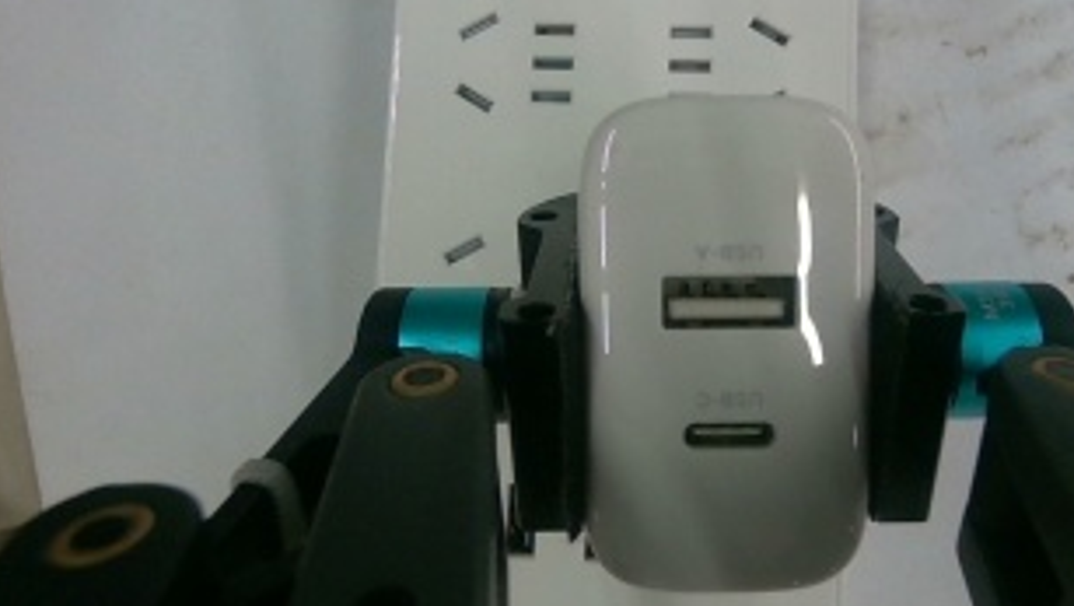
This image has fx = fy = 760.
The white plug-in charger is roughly 3.3 centimetres across.
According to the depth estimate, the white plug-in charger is 9.0 centimetres from the camera.
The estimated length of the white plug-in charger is 5.9 centimetres.
